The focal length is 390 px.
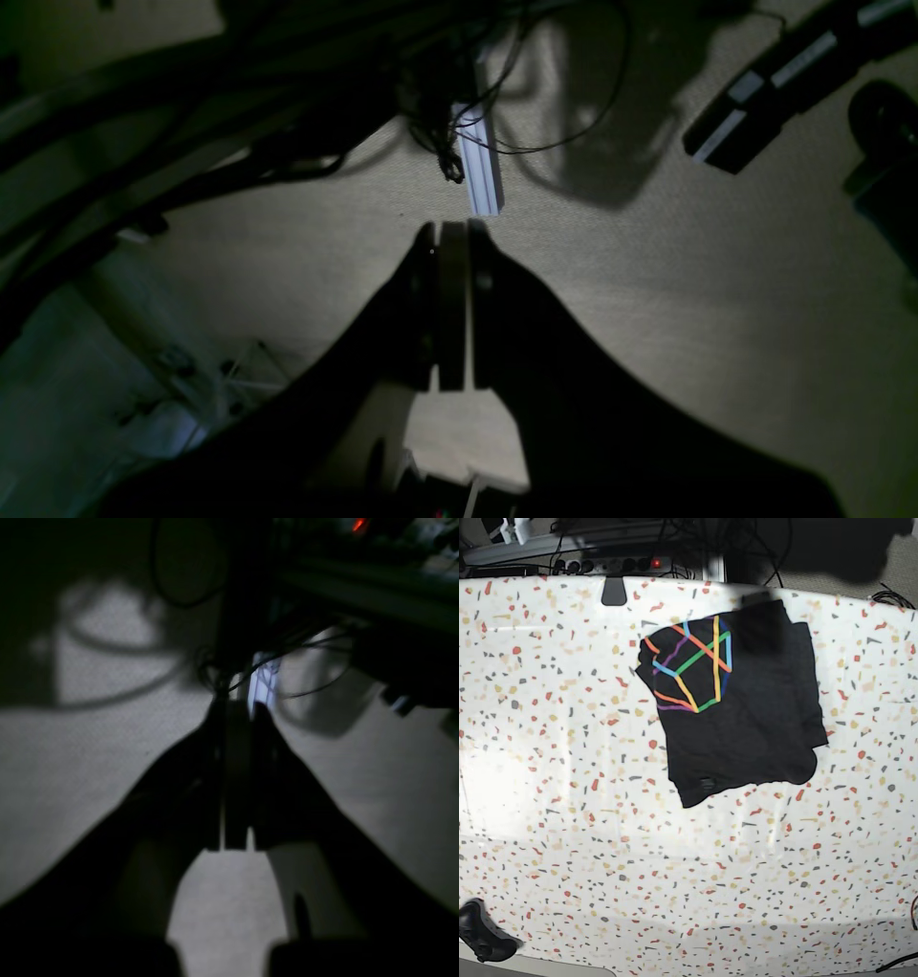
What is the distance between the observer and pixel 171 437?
1215 mm
